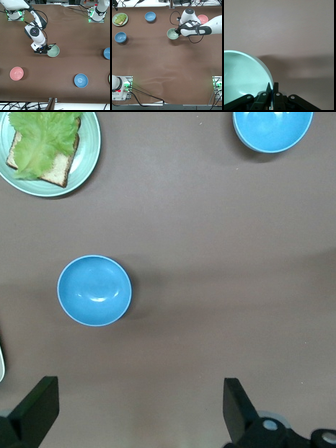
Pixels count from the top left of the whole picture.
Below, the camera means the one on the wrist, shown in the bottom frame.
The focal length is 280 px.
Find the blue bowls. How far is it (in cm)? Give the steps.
Position in the image: (94, 291)
Edge pixels: (57, 290), (132, 290)
Apparent span = 132 − 57 = 75 px
True span ≈ 13.6 cm
Depth = focal length × true span ÷ apparent span = 280 × 13.6 ÷ 75 = 50.8 cm
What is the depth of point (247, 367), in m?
0.615
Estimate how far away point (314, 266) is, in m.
0.572
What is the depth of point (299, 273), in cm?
57.4
